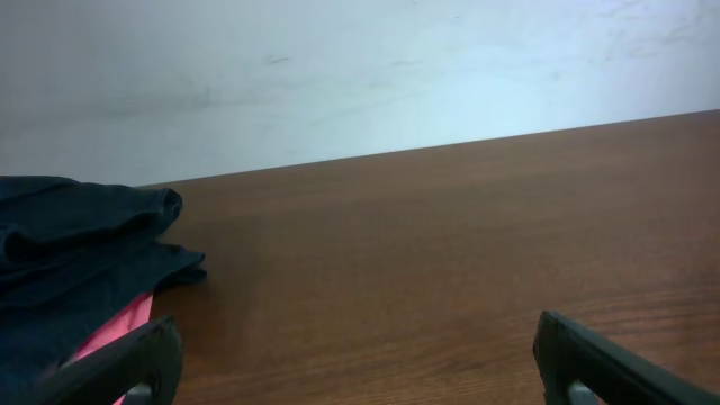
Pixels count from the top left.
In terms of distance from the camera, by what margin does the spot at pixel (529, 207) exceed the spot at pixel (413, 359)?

approximately 17 cm

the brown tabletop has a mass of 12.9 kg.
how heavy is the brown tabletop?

12.9 kg

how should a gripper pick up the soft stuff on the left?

pinch a raised fold gently and lift slowly so it doesn't snag or drag the other layers along.

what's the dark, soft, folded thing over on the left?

it looks like a piece of dark blue fabric, maybe some folded clothing.

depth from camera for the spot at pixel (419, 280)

approximately 35 cm

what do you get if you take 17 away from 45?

45 minus 17 is 28.

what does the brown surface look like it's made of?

it looks like wood, or something with a wood-grain finish.

